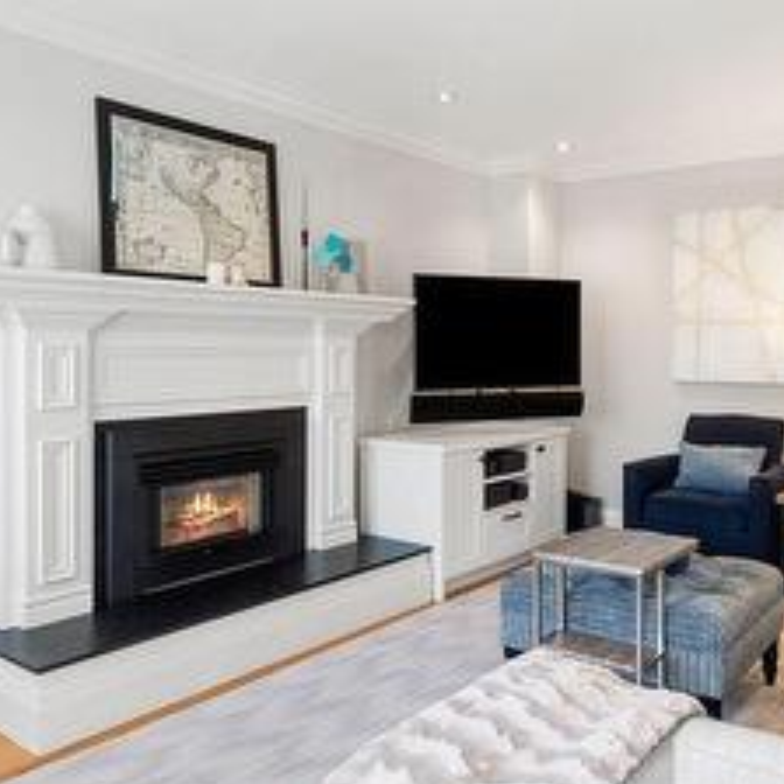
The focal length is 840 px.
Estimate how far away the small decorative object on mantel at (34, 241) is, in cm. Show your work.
Edge pixels: (25, 205), (45, 269)
Physical span ≈ 23.8 cm
Span in pixels = sqrt((45 - 25)^2 + (269 - 205)^2) = 67 px
Depth = focal length * physical span / span in pixels = 840 * 23.8 / 67 = 298.4 cm
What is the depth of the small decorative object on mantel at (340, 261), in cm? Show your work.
Edge pixels: (334, 229), (334, 292)
Physical span ≈ 31.8 cm
Span in pixels = 292 - 229 = 63 px
Depth = focal length * physical span / span in pixels = 840 * 31.8 / 63 = 424.0 cm
